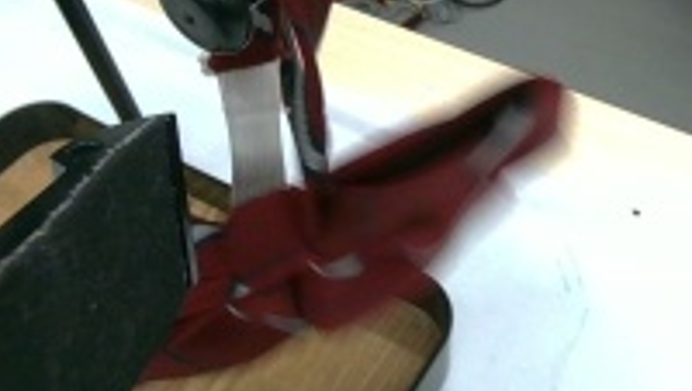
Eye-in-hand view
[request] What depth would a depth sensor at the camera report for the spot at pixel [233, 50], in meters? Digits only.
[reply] 0.104
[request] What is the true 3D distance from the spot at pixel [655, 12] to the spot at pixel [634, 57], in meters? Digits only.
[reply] 0.139
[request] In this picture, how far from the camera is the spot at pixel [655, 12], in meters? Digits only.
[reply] 1.335
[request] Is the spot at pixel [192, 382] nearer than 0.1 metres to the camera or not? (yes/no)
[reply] No.
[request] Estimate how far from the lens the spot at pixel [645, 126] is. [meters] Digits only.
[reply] 0.327
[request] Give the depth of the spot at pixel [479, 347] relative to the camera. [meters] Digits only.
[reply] 0.263
